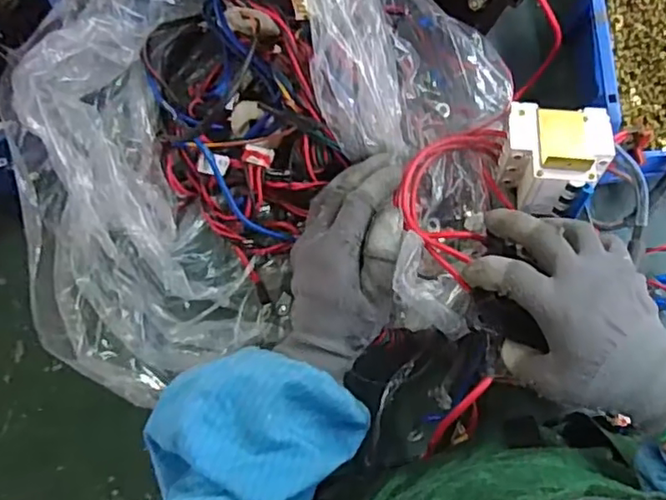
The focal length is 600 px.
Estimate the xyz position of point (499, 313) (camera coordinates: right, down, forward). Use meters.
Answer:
(0.110, 0.041, 0.383)

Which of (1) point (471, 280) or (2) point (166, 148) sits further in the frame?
(2) point (166, 148)

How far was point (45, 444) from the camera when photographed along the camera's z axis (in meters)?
1.296

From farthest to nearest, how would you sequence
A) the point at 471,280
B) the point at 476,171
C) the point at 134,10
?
the point at 134,10
the point at 476,171
the point at 471,280

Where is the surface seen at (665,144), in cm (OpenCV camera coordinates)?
(28.0, -8.8, 46.5)

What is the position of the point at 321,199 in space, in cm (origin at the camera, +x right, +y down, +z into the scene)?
(-0.5, -3.8, 45.4)

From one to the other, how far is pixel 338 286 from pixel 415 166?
0.110m

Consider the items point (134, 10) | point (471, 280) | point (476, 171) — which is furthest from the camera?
point (134, 10)

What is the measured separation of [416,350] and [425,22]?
0.884 ft

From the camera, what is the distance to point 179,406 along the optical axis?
0.398 metres

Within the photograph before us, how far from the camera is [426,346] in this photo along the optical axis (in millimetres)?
487

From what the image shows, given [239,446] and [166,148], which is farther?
[166,148]

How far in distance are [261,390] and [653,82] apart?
1.293 ft

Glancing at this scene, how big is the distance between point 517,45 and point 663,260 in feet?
0.775

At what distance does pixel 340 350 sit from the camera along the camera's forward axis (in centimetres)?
42.3

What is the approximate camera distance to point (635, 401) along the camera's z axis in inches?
13.70

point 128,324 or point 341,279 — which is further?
point 128,324

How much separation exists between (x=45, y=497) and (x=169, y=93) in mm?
1068

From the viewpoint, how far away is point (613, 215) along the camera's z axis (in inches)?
19.39

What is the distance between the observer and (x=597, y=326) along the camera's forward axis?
351mm

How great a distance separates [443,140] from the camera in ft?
1.507

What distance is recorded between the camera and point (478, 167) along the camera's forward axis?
453mm

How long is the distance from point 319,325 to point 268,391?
6.0cm
